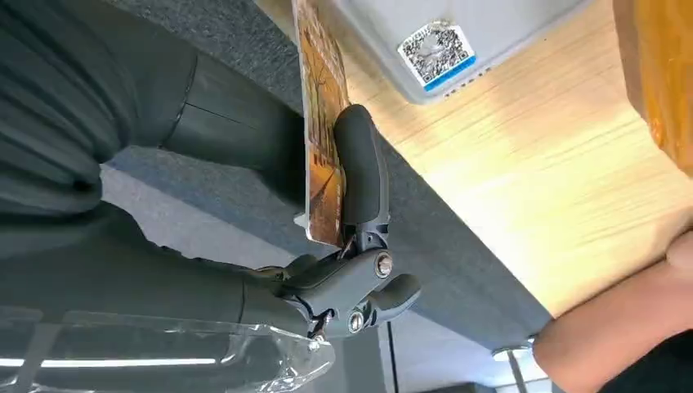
How far is the spot at <204, 42> from me, looking through this camera in cm? Leave out the unit.
92.1
From the camera, how far is the spot at <560, 374> in cm? Leave out the unit.
46.6
Quick check: how far is the spot at <560, 374> from the spot at <189, 33> in cm? Leave out the unit.
104.9
